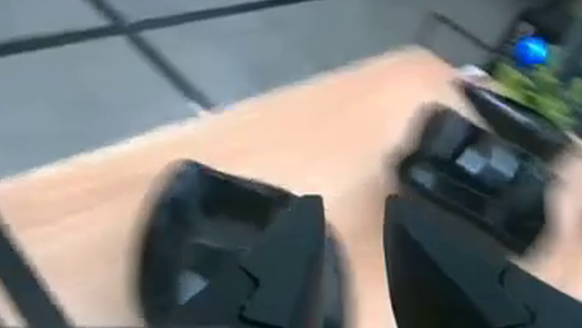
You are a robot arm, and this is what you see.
What's the depth to the round plate at column 194, row 225?
A) 12 cm
B) 23 cm
=> B
Based on the wrist camera, what up or down move of the end effector aligns it with the round plate at column 194, row 225?
A) 6 cm up
B) 6 cm down
=> B
Can you confirm the round plate at column 194, row 225 lies to the right of the end effector?
A) No
B) Yes
=> A
